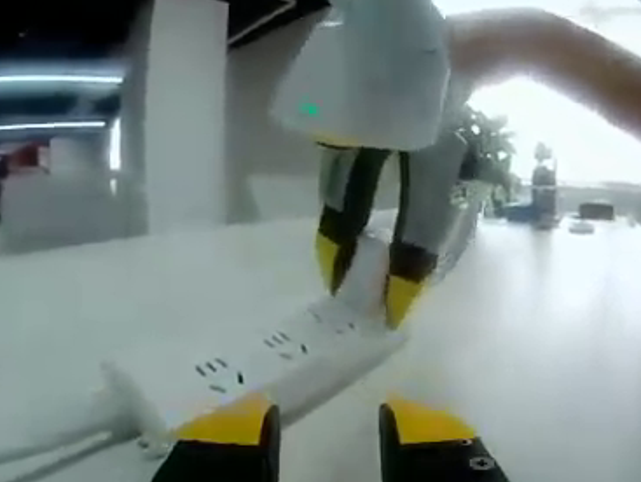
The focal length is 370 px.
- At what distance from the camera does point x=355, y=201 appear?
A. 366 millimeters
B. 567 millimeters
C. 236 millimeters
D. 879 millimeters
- C
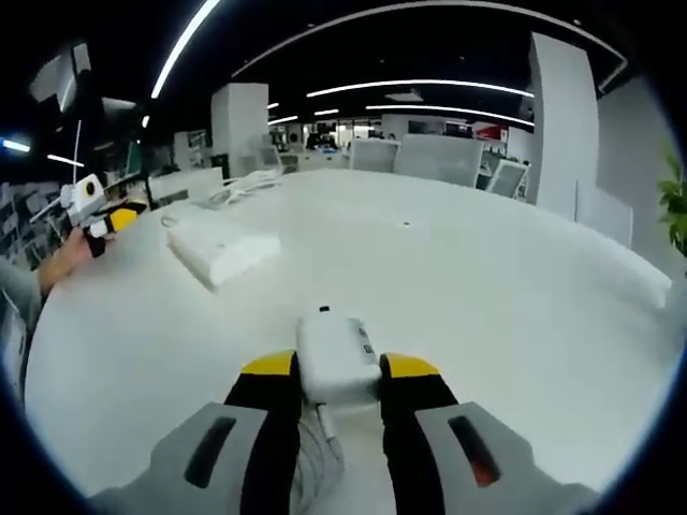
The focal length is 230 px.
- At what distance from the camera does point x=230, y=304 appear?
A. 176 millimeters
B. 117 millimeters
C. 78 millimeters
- A
